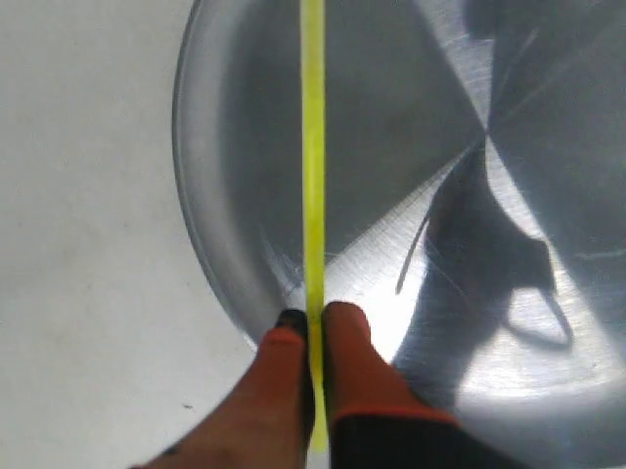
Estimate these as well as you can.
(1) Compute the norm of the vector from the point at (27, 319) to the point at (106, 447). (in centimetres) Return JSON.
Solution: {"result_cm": 8.0}
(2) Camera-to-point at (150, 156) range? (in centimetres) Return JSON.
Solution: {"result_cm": 23.8}
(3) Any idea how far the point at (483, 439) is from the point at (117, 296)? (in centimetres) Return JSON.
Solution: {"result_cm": 18.0}
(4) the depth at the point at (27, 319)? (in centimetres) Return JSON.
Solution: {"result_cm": 26.2}
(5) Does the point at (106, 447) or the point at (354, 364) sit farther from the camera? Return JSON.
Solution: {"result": "point at (106, 447)"}
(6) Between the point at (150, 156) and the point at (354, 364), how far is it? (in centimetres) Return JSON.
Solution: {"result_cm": 18.3}
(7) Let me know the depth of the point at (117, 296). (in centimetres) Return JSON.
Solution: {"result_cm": 24.3}
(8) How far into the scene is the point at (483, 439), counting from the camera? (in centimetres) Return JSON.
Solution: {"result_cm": 19.7}
